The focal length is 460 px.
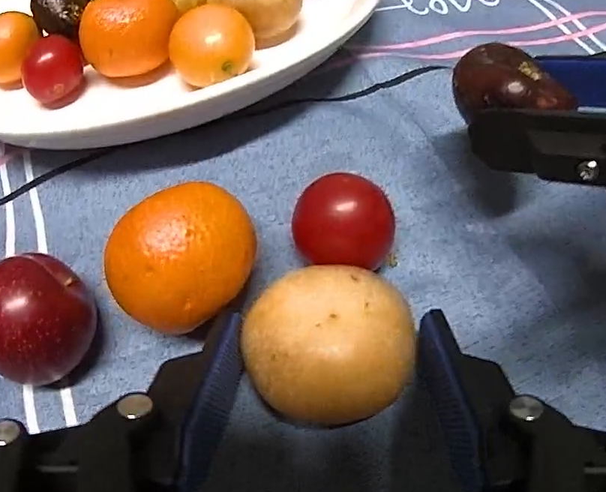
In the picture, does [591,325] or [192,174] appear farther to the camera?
[192,174]

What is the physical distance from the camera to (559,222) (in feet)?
0.501

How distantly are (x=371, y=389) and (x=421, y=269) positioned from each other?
0.178 ft

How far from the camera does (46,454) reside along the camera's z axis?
7.1 centimetres

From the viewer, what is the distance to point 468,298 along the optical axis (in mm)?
140

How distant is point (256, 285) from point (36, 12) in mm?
172

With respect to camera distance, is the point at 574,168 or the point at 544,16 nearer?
the point at 574,168

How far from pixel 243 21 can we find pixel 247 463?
156 mm

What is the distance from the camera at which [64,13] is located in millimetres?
174

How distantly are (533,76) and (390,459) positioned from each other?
4.53 inches

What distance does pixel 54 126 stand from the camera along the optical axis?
13.5cm

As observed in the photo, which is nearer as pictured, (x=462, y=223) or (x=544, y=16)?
(x=462, y=223)

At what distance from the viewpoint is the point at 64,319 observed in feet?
0.366

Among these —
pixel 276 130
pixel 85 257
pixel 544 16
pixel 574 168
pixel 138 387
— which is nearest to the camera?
pixel 574 168

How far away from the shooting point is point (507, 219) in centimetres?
15.5

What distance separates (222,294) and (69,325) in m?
0.044

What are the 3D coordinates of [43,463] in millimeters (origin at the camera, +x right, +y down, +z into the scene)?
(-48, 41, 69)

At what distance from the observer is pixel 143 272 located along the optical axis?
0.357 ft

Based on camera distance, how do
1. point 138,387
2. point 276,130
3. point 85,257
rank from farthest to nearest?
point 276,130
point 85,257
point 138,387

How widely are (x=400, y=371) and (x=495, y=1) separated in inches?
9.44

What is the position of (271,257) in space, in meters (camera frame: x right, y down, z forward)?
(-0.010, 0.004, 0.150)

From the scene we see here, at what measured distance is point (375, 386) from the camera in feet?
0.344

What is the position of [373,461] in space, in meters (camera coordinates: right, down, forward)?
(0.018, 0.058, 0.114)
